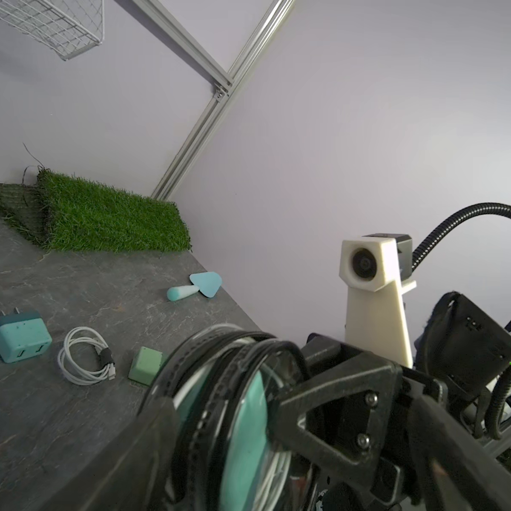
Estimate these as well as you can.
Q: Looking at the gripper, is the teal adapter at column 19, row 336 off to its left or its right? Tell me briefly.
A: The teal adapter at column 19, row 336? left.
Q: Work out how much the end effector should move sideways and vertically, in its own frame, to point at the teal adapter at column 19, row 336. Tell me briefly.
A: Shift 11.7 inches left and 5.4 inches down.
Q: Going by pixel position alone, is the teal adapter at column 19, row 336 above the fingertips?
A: Yes.
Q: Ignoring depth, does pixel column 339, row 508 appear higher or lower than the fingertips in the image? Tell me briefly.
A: In the image, pixel column 339, row 508 appears lower than the fingertips.
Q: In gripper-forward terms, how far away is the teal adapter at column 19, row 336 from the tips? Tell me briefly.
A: About 7.3 inches, forward only.
